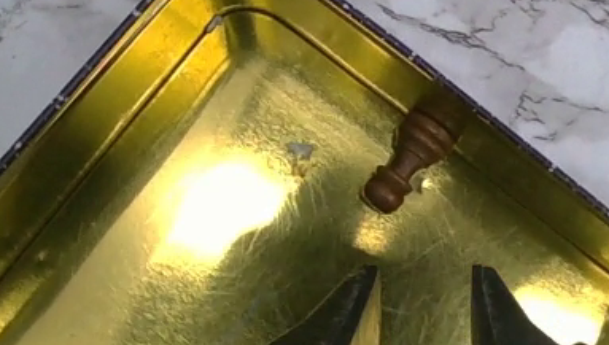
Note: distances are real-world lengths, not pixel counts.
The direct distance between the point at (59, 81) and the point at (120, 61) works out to 1.9 inches.
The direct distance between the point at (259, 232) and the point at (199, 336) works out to 1.3 inches.
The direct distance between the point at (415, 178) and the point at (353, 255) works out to 1.1 inches.
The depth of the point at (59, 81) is 8.1 inches.
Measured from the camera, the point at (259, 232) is 7.8 inches away.
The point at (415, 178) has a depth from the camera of 7.9 inches.
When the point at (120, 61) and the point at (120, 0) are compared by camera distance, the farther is the point at (120, 0).
